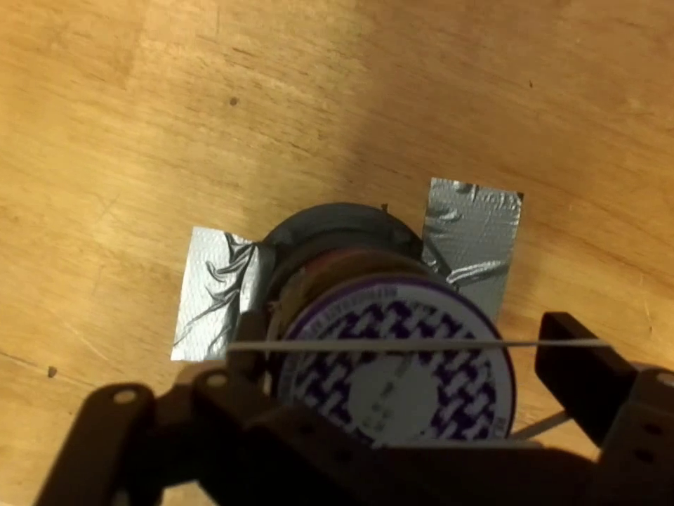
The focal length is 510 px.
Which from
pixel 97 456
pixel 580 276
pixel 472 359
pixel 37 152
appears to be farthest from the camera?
pixel 580 276

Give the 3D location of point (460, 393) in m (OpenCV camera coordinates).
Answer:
(0.034, 0.039, 0.143)

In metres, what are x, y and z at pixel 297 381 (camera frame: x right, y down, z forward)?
(-0.011, 0.035, 0.138)

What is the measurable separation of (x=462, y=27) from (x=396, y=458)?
0.233 metres

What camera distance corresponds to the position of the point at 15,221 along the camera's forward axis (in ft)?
0.846

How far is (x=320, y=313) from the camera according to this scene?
137 millimetres

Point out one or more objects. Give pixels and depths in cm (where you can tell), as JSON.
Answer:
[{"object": "rubber band", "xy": [389, 346]}, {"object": "lid", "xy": [395, 386], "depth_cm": 14.1}]

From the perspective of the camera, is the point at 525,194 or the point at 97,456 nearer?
the point at 97,456

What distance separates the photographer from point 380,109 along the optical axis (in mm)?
264

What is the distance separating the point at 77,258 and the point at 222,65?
0.125 meters

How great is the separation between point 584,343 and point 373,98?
168 millimetres

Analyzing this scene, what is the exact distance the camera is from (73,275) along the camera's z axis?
0.863 feet

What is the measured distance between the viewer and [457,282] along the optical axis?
276 mm

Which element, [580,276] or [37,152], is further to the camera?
[580,276]

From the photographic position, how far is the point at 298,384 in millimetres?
138

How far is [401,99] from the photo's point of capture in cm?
26.5

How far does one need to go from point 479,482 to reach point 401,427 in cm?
5.6

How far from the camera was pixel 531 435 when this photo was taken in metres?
0.290
